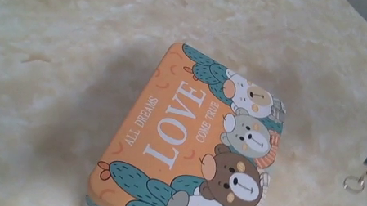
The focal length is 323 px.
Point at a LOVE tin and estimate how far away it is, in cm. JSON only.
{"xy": [183, 158], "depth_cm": 25.0}
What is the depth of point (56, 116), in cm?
31.1
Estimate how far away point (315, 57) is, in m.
0.50
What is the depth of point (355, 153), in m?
0.43
